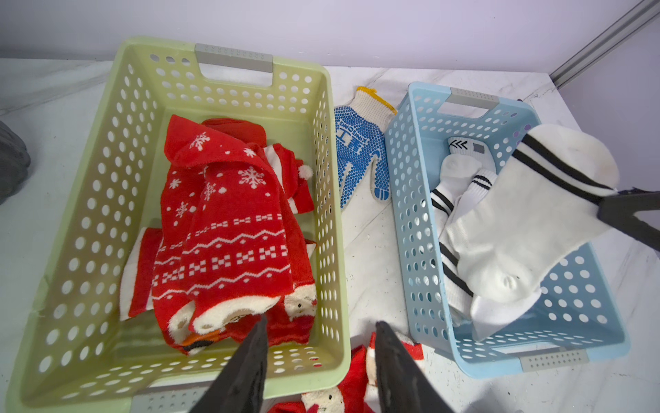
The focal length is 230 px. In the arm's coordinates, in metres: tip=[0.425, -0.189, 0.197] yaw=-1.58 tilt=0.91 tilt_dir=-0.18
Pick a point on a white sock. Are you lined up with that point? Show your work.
White sock: at (468, 147)
Spot straight below the gripper: (292, 323)
Error right in the image: about 0.266 m
Error up in the image: about 0.235 m
Image right, in the arm's axes = (cos(yaw), sin(yaw)) = (cos(-1.58), sin(-1.58)) = (-0.009, -1.000)
Image up, in the arm's axes = (-sin(yaw), cos(yaw)) = (1.000, -0.009)
Move = error right * image right + error up * image up = 0.266 * (-0.009, -1.000) + 0.235 * (1.000, -0.009) = (0.233, -0.268) m
Target = tip + move = (0.425, -0.189) + (0.233, -0.268) = (0.658, -0.457) m
Distance to move = sqrt(0.233^2 + (-0.268)^2) = 0.355 m
Lined up (within 0.02 m)? 0.355 >= 0.02, so no
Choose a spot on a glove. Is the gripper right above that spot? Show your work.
Glove: at (363, 118)
Spot straight below the gripper: (292, 323)
Error right in the image: about 0.093 m
Error up in the image: about 0.265 m
Image right, in the arm's axes = (cos(yaw), sin(yaw)) = (cos(-1.58), sin(-1.58)) = (-0.009, -1.000)
Image up, in the arm's axes = (-sin(yaw), cos(yaw)) = (1.000, -0.009)
Move = error right * image right + error up * image up = 0.093 * (-0.009, -1.000) + 0.265 * (1.000, -0.009) = (0.264, -0.095) m
Target = tip + move = (0.425, -0.189) + (0.264, -0.095) = (0.689, -0.284) m
Distance to move = sqrt(0.264^2 + (-0.095)^2) = 0.281 m
Lined up (within 0.02 m)? 0.281 >= 0.02, so no
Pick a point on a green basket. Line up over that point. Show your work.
Green basket: at (88, 359)
Spot straight below the gripper: (292, 323)
Error right in the image: about -0.160 m
Error up in the image: about -0.022 m
Image right, in the arm's axes = (cos(yaw), sin(yaw)) = (cos(-1.58), sin(-1.58)) = (-0.009, -1.000)
Image up, in the arm's axes = (-sin(yaw), cos(yaw)) = (1.000, -0.009)
Move = error right * image right + error up * image up = -0.160 * (-0.009, -1.000) + (-0.022) * (1.000, -0.009) = (-0.021, 0.160) m
Target = tip + move = (0.425, -0.189) + (-0.021, 0.160) = (0.404, -0.029) m
Distance to move = sqrt((-0.021)^2 + 0.160^2) = 0.161 m
Lined up to begin with (within 0.02 m)? 0.161 >= 0.02, so no
